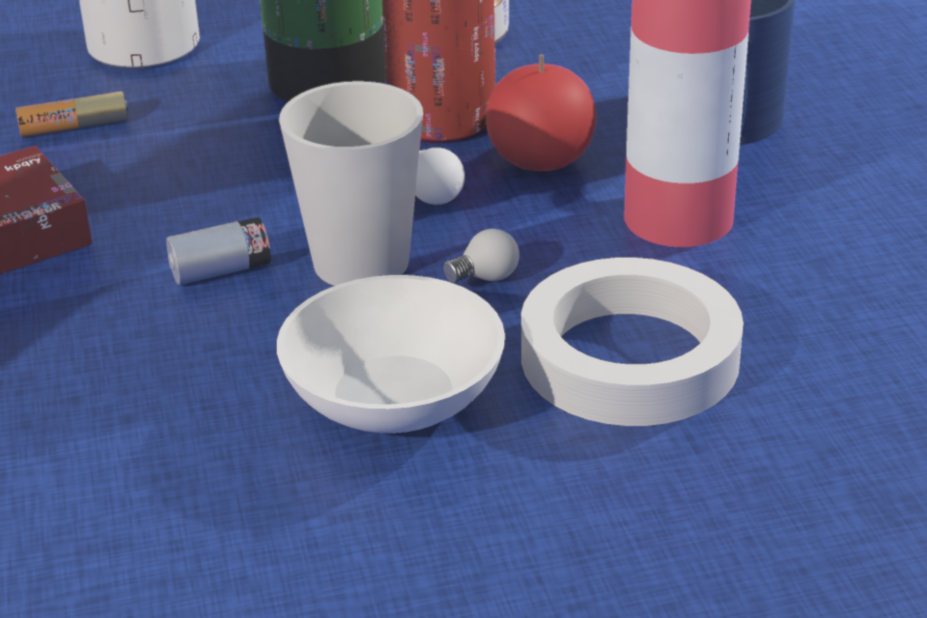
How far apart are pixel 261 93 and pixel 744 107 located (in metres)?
0.313

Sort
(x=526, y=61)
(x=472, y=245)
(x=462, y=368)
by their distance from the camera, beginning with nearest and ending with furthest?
(x=462, y=368), (x=472, y=245), (x=526, y=61)

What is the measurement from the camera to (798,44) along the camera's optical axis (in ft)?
3.632

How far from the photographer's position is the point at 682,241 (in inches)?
35.72

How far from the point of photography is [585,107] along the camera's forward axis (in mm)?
951

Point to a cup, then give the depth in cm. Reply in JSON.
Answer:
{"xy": [354, 182], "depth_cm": 83.6}

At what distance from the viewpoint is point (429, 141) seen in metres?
1.006

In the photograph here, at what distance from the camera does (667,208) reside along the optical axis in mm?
897

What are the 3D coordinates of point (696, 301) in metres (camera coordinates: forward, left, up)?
(0.829, -0.115, 0.004)

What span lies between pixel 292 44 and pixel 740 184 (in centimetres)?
28.7

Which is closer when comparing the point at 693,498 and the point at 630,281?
the point at 693,498

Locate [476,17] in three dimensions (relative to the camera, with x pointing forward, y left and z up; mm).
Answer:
(967, -7, 168)

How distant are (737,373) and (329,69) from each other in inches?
14.14

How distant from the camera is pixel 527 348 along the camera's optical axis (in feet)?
2.638

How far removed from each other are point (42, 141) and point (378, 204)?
27.9 cm

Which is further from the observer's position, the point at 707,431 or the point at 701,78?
the point at 701,78

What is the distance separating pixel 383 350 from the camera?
827 mm

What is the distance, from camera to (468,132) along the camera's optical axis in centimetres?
100.5

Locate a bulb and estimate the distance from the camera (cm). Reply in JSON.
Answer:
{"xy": [438, 176], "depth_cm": 93.0}
